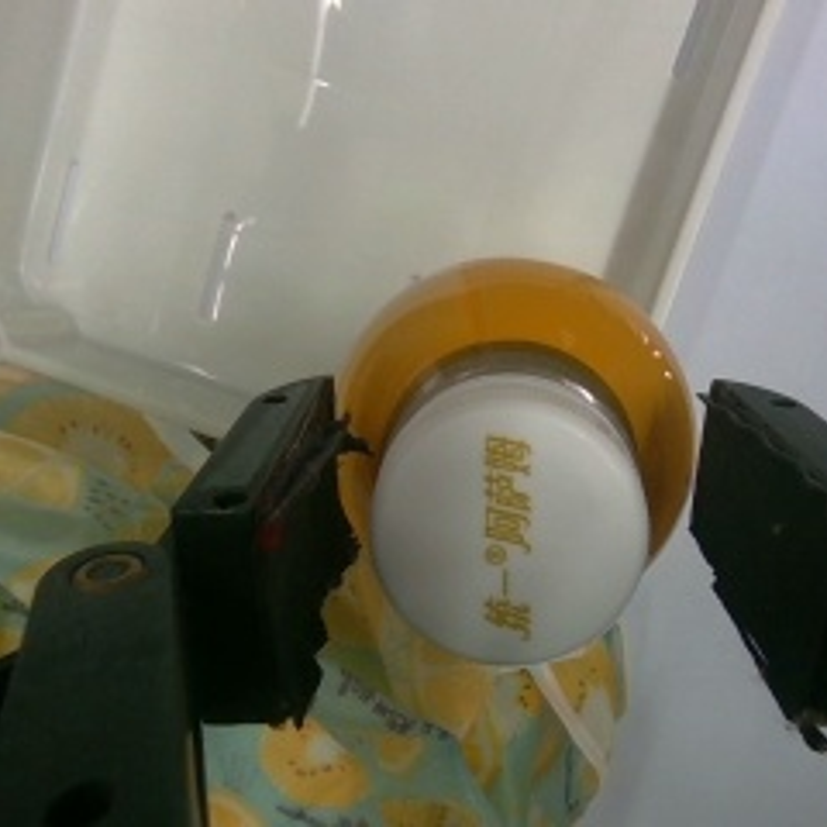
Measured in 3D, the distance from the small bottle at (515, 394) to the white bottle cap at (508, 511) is 0.5 inches.
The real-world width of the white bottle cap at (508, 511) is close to 1.2 inches.
